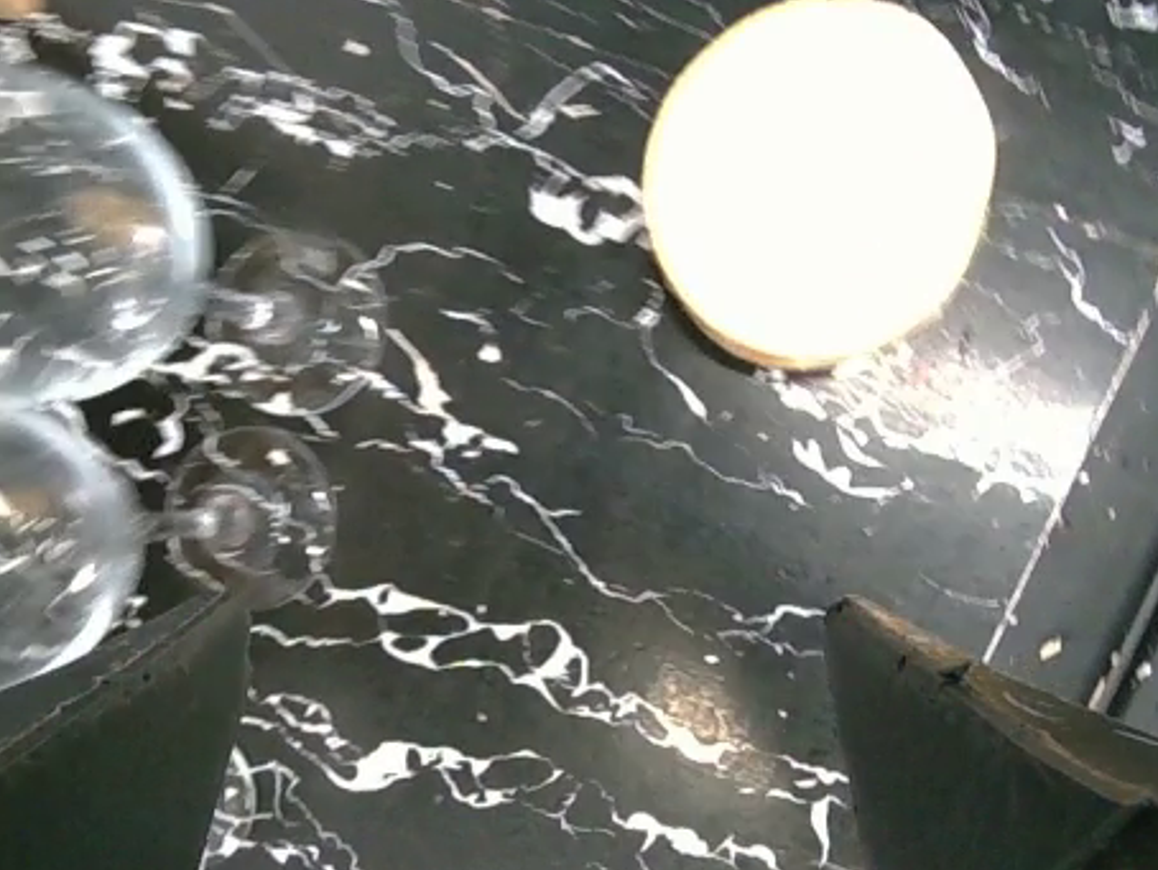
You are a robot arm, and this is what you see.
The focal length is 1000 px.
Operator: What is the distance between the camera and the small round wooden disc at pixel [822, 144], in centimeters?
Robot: 29.1
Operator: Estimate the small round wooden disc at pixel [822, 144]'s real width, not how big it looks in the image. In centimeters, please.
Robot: 10.1
